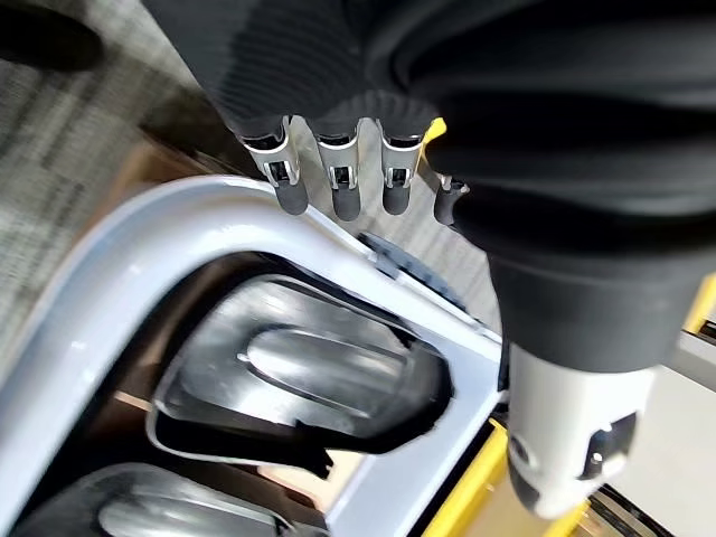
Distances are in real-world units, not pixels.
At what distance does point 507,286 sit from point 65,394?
0.734 ft

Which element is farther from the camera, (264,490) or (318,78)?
(264,490)

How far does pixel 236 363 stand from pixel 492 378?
27.2 cm

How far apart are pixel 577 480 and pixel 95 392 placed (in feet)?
0.77

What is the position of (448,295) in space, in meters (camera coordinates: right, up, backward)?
(0.066, -0.006, -0.279)

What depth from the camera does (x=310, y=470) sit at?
32.9 centimetres

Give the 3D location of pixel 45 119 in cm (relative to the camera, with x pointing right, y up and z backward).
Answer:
(-48.5, 25.7, -52.7)

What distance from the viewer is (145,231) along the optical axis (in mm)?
187

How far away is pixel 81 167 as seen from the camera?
56.8cm

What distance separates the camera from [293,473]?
36.1 centimetres

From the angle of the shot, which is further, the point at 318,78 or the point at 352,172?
the point at 352,172

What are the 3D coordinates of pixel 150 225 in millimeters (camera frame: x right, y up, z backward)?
(-115, 34, -188)

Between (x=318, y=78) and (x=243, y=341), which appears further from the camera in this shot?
(x=243, y=341)

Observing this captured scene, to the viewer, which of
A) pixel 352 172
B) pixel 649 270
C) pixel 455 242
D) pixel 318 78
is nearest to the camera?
pixel 649 270

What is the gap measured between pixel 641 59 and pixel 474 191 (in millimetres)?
30

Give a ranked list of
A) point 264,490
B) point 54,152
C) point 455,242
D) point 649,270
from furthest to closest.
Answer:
point 455,242, point 54,152, point 264,490, point 649,270

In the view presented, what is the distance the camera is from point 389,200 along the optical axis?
0.18m

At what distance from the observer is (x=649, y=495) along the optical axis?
1125 mm

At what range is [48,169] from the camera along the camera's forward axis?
0.55 m

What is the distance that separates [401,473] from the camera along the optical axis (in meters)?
0.40

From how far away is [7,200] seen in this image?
0.54 m

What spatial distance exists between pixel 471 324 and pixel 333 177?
196 millimetres

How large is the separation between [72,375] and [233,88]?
181 mm
